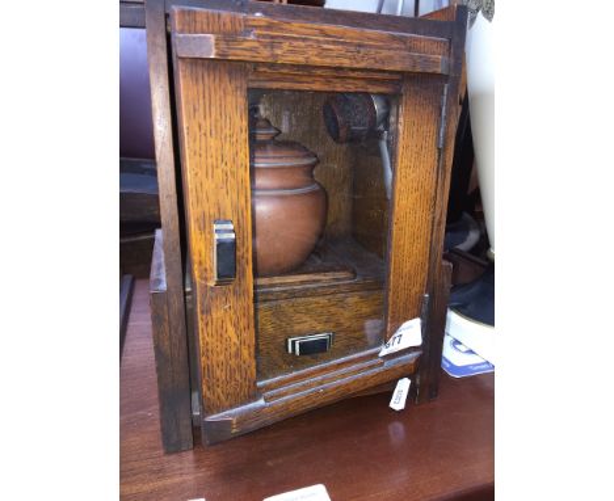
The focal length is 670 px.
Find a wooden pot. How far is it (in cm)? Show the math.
Pixel: (284, 202)
Edge pixels: (277, 129), (287, 270)
Apparent span = √((287 − 277)² + (270 − 129)²) = 141 px
True span ≈ 13.1 cm
Depth = focal length × true span / apparent span = 670 × 13.1 / 141 = 62.2 cm
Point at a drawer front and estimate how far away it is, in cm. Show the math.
Pixel: (316, 320)
Edge pixels: (256, 344), (382, 311)
Apparent span = √((382 − 256)² + (344 − 311)²) = 130 px
True span ≈ 12.3 cm
Depth = focal length × true span / apparent span = 670 × 12.3 / 130 = 63.4 cm
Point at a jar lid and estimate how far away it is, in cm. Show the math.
Pixel: (278, 148)
Edge pixels: (255, 135), (314, 164)
Apparent span = √((314 − 255)² + (164 − 135)²) = 66 px
True span ≈ 5.9 cm
Depth = focal length × true span / apparent span = 670 × 5.9 / 66 = 59.9 cm
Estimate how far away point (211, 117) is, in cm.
52.1
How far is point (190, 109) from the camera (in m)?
0.514
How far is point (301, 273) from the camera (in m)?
0.639
